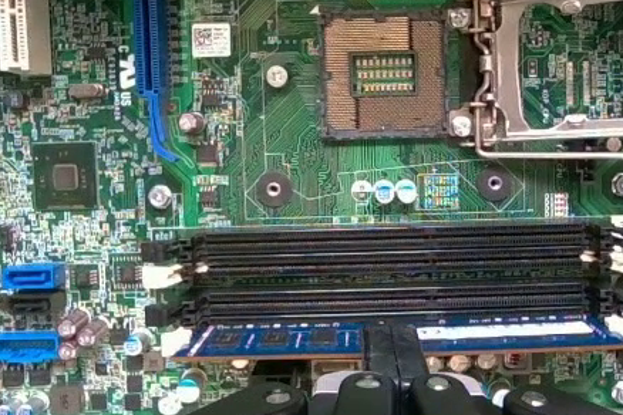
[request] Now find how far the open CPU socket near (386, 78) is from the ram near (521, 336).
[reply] The distance is about 0.093 m.
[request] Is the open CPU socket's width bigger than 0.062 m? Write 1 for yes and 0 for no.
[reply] 0
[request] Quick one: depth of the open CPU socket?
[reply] Around 0.189 m.
